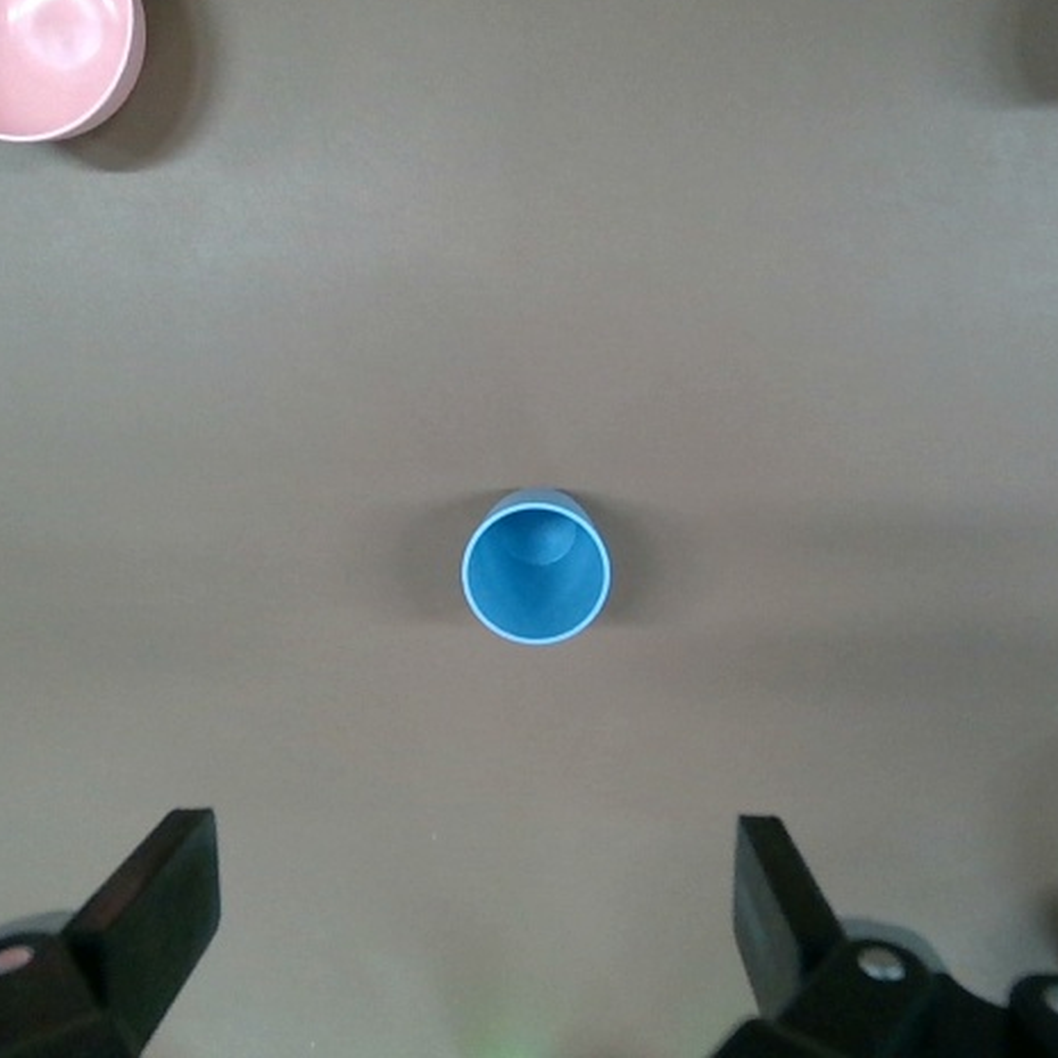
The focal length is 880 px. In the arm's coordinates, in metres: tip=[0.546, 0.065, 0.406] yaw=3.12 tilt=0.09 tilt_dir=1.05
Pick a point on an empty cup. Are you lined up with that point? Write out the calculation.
Empty cup: pixel (538, 567)
Where the gripper would land: (544, 497)
Error right in the picture ≈ -0.006 m
Error up in the picture ≈ -0.053 m
Picture right, in the arm's axes = (cos(yaw), sin(yaw)) = (cos(3.12), sin(3.12)) = (-1.000, 0.022)
Picture up, in the arm's axes = (-sin(yaw), cos(yaw)) = (-0.022, -1.000)
Move = error right × picture right + error up × picture up = -0.006 × (-1.000, 0.022) + (-0.053) × (-0.022, -1.000) = (0.007, 0.053) m
New position = tip + move = (0.546, 0.065) + (0.007, 0.053) = (0.553, 0.118) m
Length of the move = √(0.007² + 0.053²) = 0.053 m
Lined up (within 0.02 m)? 0.053 ≥ 0.02, so no
